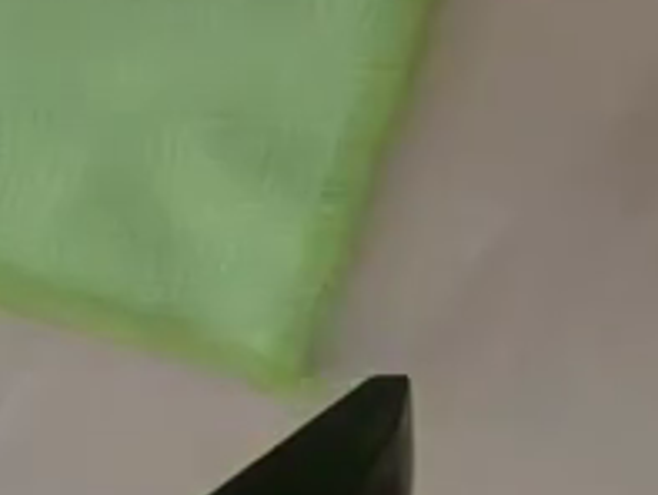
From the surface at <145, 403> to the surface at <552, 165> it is 69 mm.
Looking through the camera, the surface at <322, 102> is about 142 mm away.
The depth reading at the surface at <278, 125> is 144 mm.
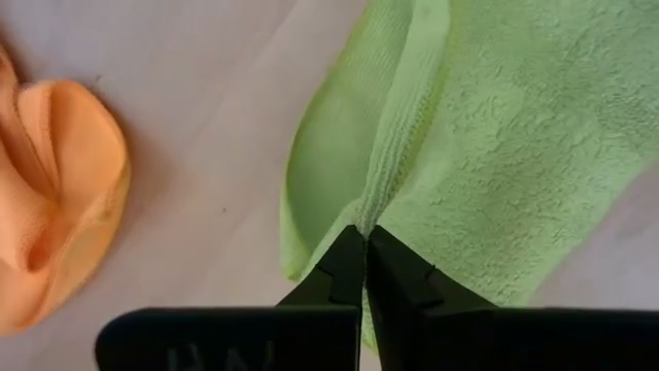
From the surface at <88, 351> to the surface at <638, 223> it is 318 mm.
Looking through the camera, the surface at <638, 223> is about 155 mm away.
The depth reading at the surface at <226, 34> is 172 mm.
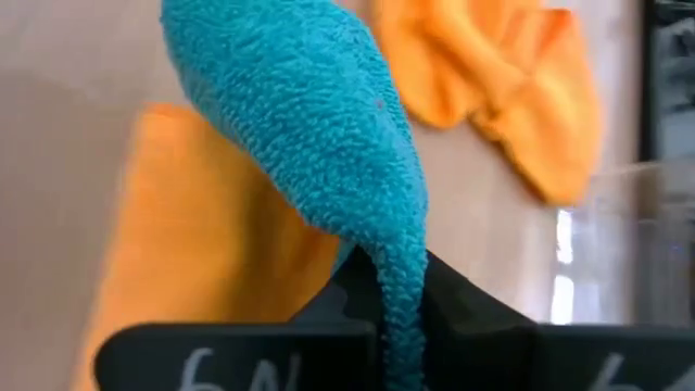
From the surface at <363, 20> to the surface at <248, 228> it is 148 mm.
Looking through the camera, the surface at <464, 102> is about 246 mm away.
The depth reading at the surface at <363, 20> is 219 mm.
